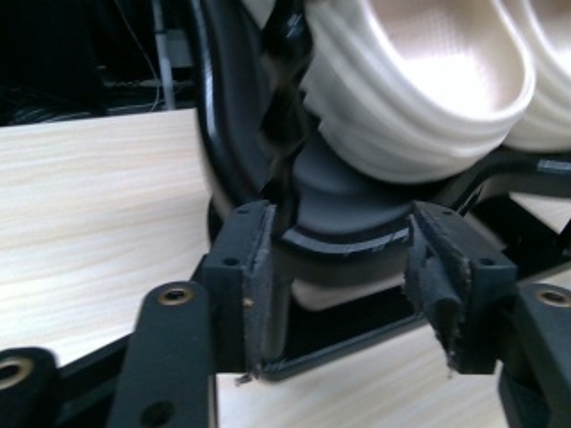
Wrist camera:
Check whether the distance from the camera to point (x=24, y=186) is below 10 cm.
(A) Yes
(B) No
(B) No
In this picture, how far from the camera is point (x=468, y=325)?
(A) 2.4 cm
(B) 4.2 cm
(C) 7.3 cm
(C) 7.3 cm
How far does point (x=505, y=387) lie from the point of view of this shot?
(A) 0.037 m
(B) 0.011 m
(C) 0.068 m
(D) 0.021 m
(C) 0.068 m
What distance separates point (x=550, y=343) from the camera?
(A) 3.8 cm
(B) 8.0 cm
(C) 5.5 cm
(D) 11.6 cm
(C) 5.5 cm
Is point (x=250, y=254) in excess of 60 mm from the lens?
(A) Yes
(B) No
(A) Yes
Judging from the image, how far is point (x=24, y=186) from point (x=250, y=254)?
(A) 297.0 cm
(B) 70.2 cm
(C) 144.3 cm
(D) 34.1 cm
(D) 34.1 cm
